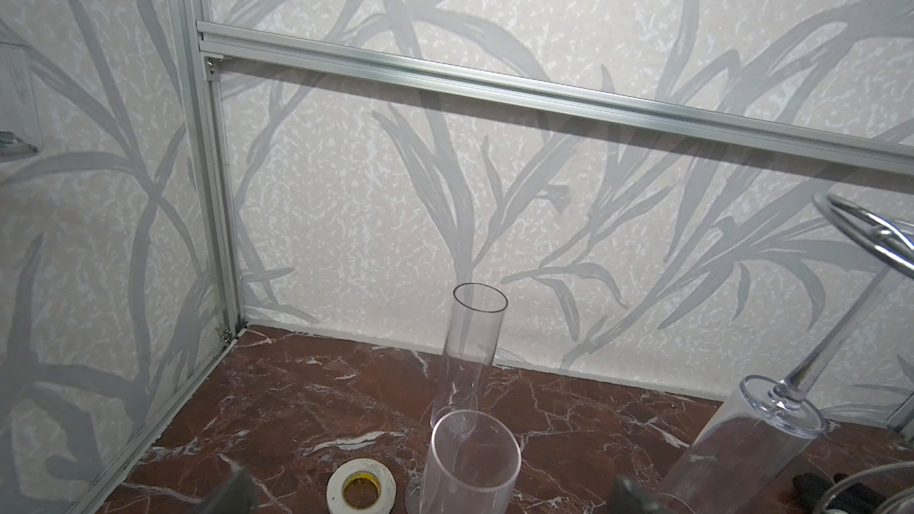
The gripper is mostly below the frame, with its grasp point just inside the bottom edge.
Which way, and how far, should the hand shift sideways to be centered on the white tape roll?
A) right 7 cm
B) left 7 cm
B) left 7 cm
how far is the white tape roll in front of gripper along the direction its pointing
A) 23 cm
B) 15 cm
A) 23 cm
